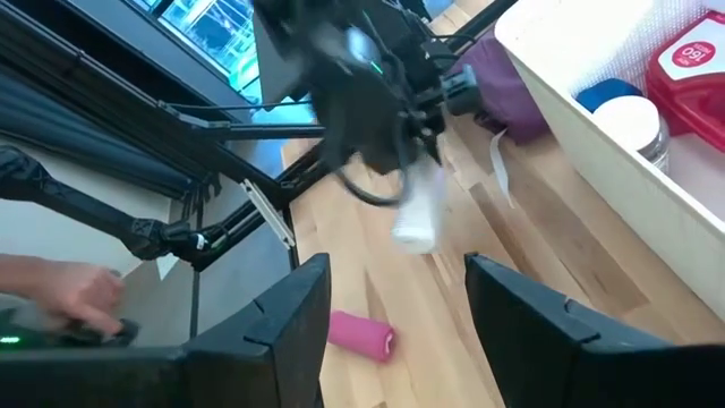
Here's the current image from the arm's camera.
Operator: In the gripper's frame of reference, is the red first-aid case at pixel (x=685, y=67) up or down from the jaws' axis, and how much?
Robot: 0.059 m up
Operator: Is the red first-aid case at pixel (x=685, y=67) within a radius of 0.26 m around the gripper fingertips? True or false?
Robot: false
